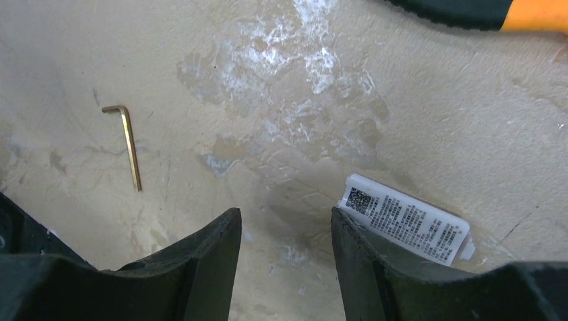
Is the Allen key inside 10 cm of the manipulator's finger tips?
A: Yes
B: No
B
